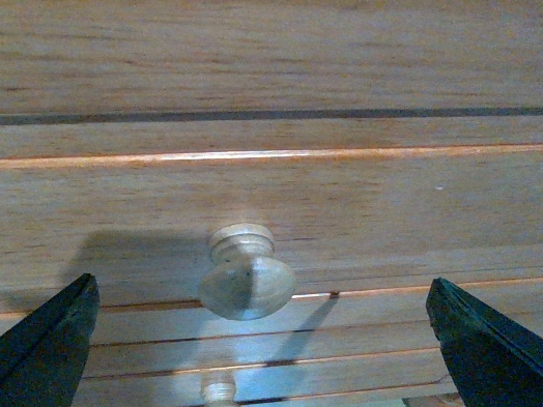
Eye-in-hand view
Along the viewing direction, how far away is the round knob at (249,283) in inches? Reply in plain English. The round knob at (249,283) sits about 3.7 in away.
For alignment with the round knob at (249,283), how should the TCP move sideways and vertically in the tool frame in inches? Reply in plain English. Go 0.1 in to the left and 0.3 in up.
